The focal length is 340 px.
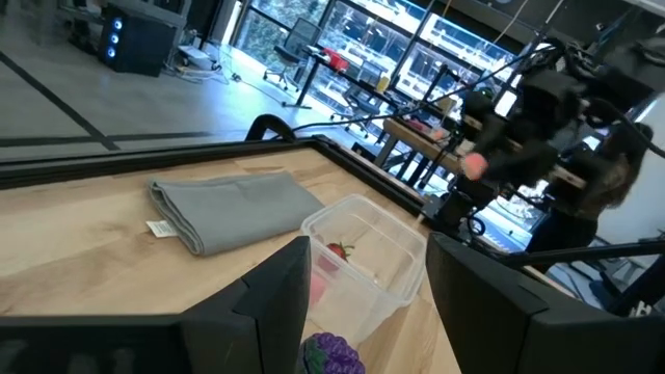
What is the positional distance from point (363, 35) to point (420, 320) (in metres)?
3.929

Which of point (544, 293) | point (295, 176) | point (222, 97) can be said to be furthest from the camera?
point (222, 97)

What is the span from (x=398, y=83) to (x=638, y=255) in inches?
135.44

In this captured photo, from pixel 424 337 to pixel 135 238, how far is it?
0.333 m

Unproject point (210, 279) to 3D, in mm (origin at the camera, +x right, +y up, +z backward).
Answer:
(-118, -84, -315)

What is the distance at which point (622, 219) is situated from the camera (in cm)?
333.8

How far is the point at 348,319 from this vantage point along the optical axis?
1.014 feet

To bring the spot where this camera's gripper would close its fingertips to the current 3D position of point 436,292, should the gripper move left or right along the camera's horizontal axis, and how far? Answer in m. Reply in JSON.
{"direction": "right", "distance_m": 0.019}

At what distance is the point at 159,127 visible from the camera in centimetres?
232.7

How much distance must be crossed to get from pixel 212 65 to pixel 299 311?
4.190 metres

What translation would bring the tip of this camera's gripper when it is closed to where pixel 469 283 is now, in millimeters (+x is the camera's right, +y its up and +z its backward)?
(21, -2, 32)

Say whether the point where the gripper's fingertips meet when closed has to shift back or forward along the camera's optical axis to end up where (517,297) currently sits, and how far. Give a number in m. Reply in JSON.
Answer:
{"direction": "back", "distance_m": 0.046}

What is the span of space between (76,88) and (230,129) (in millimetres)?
1075

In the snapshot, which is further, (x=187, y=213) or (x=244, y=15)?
(x=244, y=15)

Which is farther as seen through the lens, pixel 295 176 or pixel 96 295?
pixel 295 176

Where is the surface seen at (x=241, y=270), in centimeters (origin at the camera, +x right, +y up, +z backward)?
(-9.7, -8.2, -34.5)

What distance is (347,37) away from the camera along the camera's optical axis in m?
3.897

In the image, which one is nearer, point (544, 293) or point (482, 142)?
point (544, 293)

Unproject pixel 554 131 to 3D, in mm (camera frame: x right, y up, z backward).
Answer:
(252, 69, -385)

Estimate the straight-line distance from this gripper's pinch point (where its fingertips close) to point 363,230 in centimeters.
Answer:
34.8

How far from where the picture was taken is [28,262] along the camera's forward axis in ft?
0.807

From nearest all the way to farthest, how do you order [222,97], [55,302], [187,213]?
[55,302], [187,213], [222,97]

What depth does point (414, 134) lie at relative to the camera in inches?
71.18

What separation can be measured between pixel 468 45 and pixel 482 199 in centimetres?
347.8

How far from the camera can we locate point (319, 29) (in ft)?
13.093

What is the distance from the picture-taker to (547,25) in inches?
134.12

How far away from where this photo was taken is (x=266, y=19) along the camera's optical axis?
4.218 m
